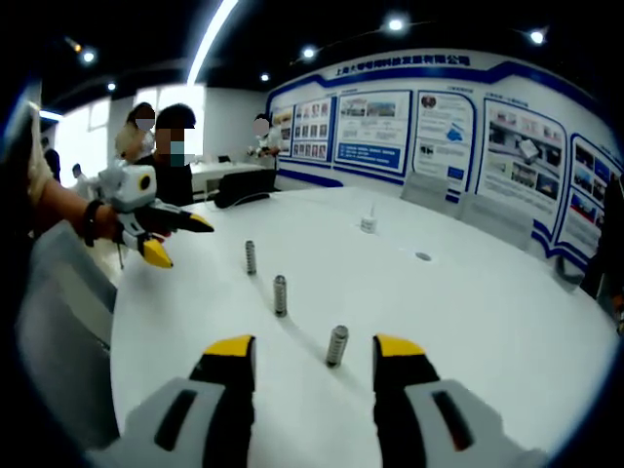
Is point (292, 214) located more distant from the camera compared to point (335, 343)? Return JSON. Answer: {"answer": true}
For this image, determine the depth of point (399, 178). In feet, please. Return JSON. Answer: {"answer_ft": 7.1}
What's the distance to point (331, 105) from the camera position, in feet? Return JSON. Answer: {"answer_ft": 8.6}
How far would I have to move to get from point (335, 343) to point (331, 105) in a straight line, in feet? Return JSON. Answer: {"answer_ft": 10.7}
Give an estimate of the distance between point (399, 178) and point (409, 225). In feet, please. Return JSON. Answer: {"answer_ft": 5.9}
